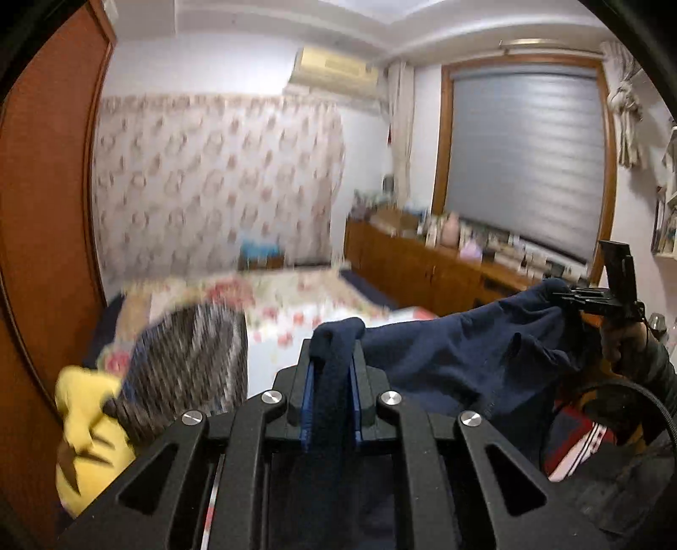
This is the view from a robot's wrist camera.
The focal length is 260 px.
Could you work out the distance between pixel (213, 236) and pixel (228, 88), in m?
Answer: My estimate is 1.27 meters.
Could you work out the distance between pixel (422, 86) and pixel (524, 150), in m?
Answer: My estimate is 1.18 meters.
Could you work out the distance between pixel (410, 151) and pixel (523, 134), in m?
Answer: My estimate is 1.12 meters.
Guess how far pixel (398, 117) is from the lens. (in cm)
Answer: Looks like 201 centimeters.
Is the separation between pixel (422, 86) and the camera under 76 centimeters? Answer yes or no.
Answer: No
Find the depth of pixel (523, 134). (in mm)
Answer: Roughly 1268 millimeters.
